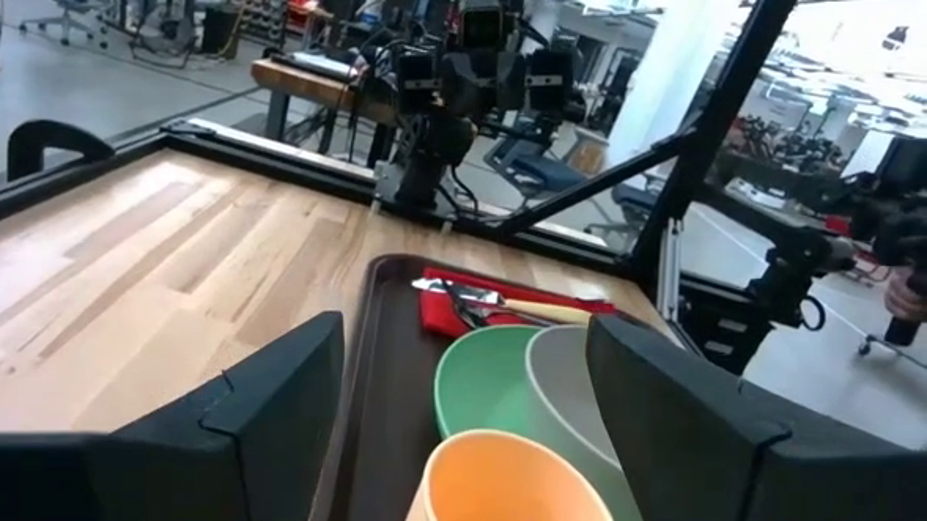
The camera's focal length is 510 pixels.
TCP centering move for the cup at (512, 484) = 3.1 cm to the right / 13.6 cm down
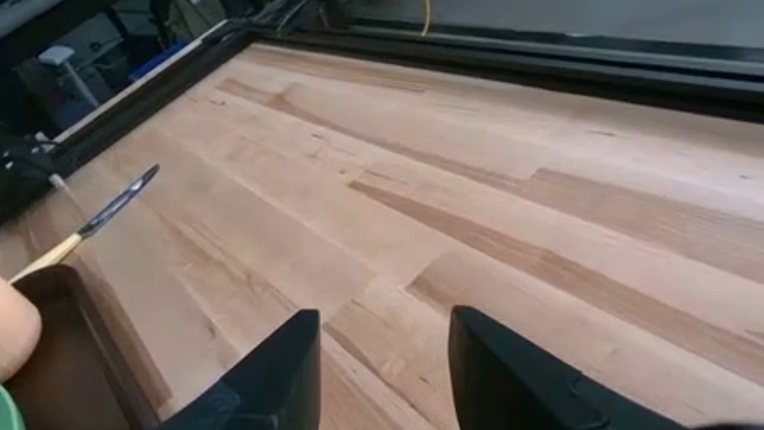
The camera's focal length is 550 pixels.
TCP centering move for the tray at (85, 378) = 17.4 cm to the left / 16.2 cm down
